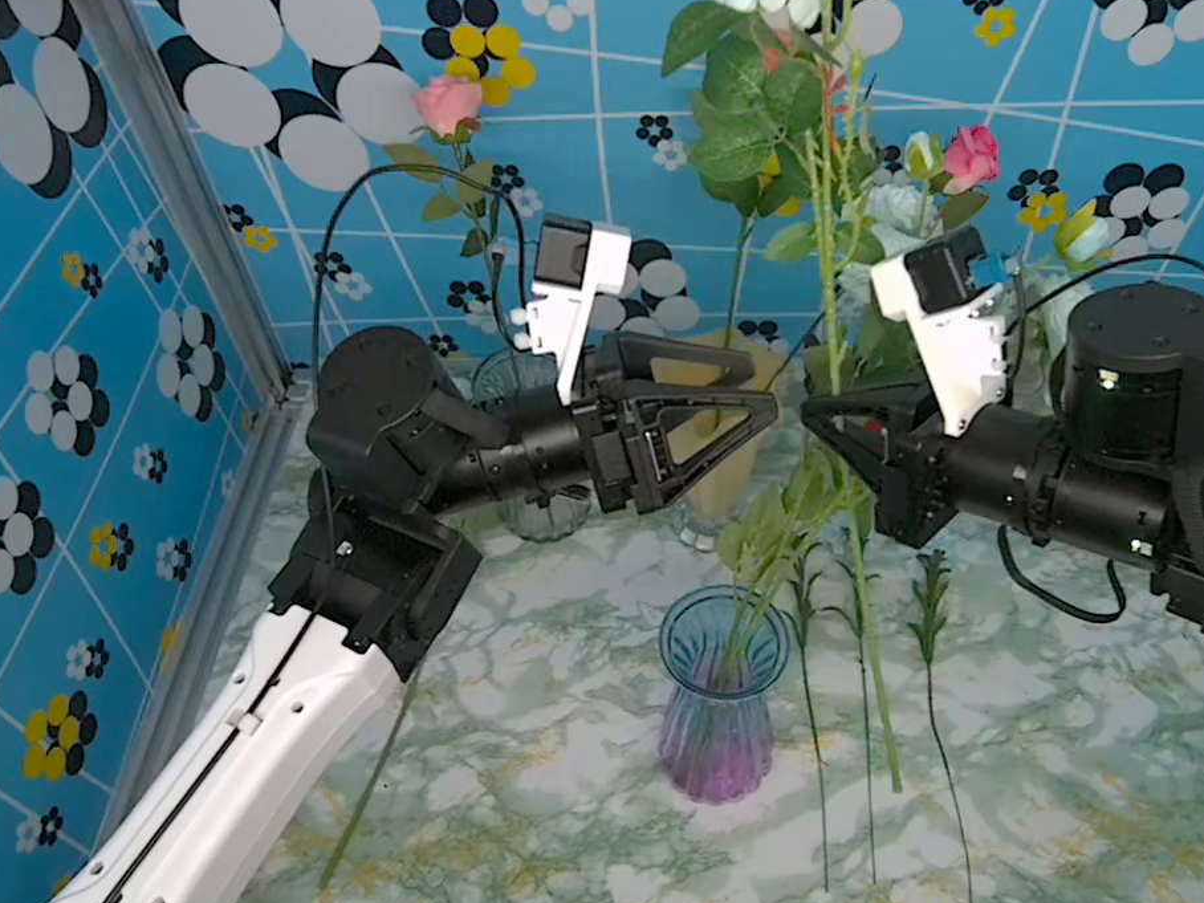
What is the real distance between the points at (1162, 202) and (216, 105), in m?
1.00
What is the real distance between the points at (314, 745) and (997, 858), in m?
0.64
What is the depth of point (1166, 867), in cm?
85.2
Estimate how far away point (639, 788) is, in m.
0.90
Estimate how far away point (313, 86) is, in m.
0.97
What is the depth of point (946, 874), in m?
0.85
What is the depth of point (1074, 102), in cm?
98.6
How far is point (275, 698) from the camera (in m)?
0.45
